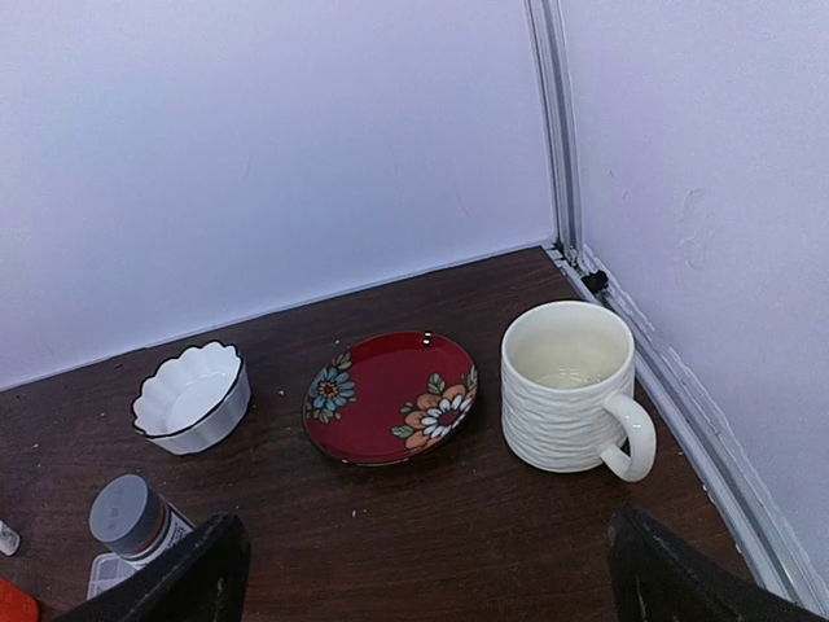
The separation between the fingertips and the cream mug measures 7.3 inches.
